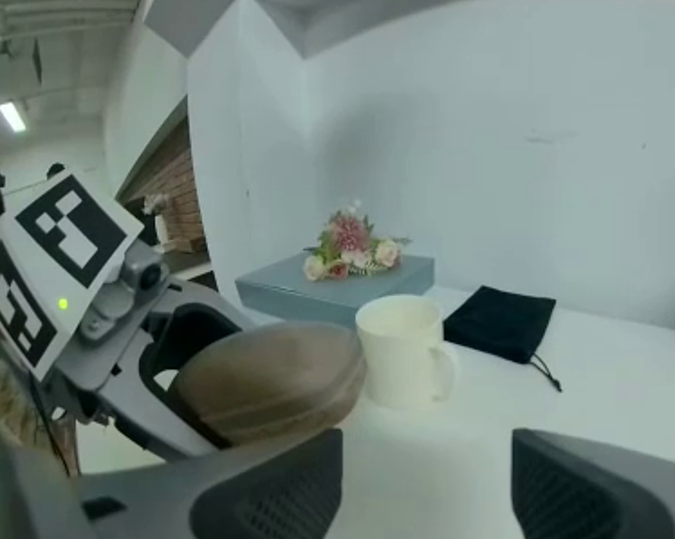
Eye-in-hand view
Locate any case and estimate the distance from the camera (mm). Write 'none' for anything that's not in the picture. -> (268, 379), 141 mm
